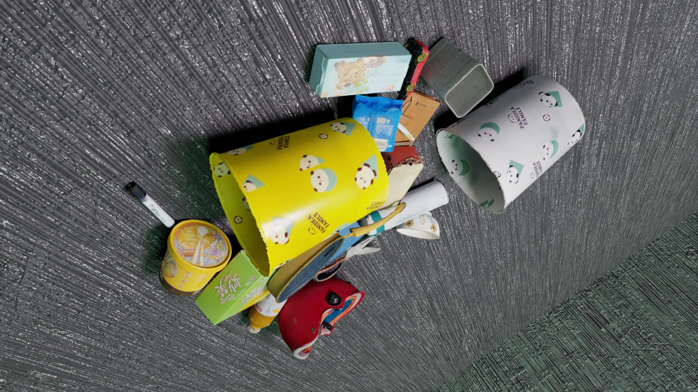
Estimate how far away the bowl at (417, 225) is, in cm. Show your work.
Edges: (395, 227), (439, 227)
Real size across the view ≈ 11.4 cm
Size in pixels = 439 - 395 = 44 px
Focal length ≈ 500 px
Distance = focal length × real size / size in pixels = 500 × 11.4 / 44 = 129.5 cm
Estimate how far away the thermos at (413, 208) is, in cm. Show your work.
Edges: (363, 225), (445, 188)
Real size across the view ≈ 22.2 cm
Size in pixels = √((445 - 363)² + (225 - 188)²) = 90 px
Distance = focal length × real size / size in pixels = 500 × 22.2 / 90 = 123.3 cm
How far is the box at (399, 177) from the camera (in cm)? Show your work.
Edges: (398, 145), (396, 202)
Real size across the view ≈ 12.5 cm
Size in pixels = √((398 - 396)² + (202 - 145)²) = 57 px
Distance = focal length × real size / size in pixels = 500 × 12.5 / 57 = 109.6 cm
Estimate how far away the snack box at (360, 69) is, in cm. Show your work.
Edges: (310, 71), (408, 67)
Real size across the view ≈ 17.1 cm
Size in pixels = √((408 - 310)² + (71 - 67)²) = 98 px
Distance = focal length × real size / size in pixels = 500 × 17.1 / 98 = 87.2 cm
